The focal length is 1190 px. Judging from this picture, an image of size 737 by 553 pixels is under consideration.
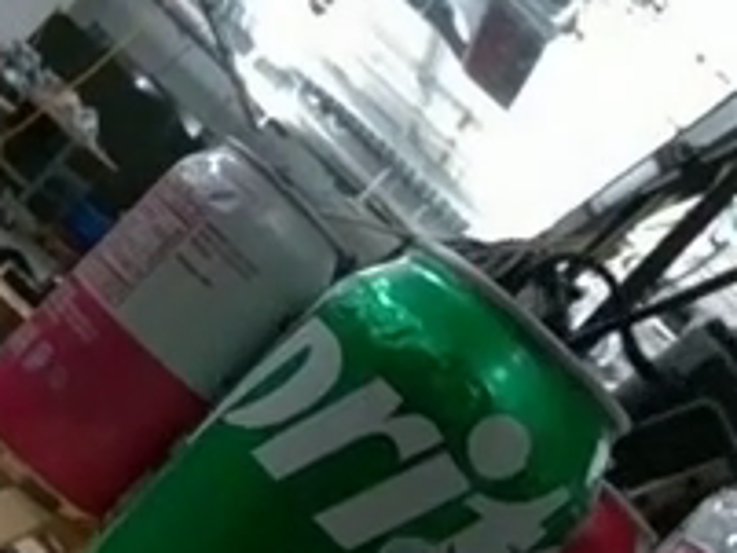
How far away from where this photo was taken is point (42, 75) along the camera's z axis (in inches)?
224.60

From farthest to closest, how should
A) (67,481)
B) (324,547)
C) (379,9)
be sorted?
(379,9), (67,481), (324,547)

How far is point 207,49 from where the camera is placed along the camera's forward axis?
5.699m

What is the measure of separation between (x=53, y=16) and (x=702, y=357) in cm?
556.5

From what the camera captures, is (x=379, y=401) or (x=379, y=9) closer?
(x=379, y=401)

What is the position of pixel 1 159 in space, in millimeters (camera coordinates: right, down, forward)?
(-1755, -552, 5710)

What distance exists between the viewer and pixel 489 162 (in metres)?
5.623

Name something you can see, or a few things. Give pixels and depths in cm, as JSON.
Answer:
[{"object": "green can", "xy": [302, 547], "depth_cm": 19.8}]

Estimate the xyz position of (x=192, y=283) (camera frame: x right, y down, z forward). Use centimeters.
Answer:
(-5.4, 0.3, 36.2)

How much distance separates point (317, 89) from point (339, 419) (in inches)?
217.22

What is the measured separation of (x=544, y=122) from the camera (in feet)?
18.340

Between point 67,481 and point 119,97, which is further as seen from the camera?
point 119,97

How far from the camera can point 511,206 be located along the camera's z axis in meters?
5.607

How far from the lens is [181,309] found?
36.1 cm

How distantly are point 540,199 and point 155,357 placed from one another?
5313 mm

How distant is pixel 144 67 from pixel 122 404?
5.551m

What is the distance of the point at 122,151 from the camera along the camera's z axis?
571.9 cm

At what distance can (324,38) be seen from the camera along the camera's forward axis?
565.6 cm
